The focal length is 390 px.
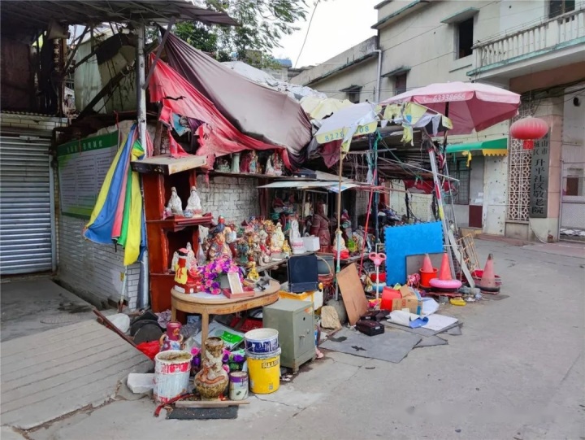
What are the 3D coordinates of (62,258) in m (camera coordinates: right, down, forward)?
(-4.67, 0.78, 8.03)

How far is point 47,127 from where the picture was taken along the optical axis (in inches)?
309

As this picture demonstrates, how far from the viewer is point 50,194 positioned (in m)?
8.06

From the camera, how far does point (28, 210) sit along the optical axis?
788cm

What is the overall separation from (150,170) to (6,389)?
309cm

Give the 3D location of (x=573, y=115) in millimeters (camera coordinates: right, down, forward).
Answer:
(10791, -3998, 15180)

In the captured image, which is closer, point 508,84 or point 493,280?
point 493,280

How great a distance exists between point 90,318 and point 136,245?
1365mm

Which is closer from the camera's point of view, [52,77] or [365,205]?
[52,77]

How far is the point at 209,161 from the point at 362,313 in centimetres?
365

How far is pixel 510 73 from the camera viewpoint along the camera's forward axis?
587 inches

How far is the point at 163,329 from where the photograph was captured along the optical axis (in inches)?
215

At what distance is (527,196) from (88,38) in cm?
1526

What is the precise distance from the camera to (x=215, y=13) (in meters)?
5.13

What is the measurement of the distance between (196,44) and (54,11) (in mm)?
6901

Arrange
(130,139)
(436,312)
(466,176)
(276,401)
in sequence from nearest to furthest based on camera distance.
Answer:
(276,401) < (130,139) < (436,312) < (466,176)

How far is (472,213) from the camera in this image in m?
17.6

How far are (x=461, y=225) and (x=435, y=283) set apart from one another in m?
11.6

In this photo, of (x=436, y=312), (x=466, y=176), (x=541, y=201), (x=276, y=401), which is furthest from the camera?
(x=466, y=176)

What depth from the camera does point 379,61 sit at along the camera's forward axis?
22.5 meters

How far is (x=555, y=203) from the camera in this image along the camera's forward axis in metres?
14.7

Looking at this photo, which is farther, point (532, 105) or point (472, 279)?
point (532, 105)

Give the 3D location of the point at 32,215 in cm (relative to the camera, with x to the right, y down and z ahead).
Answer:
(-521, -8, 791)
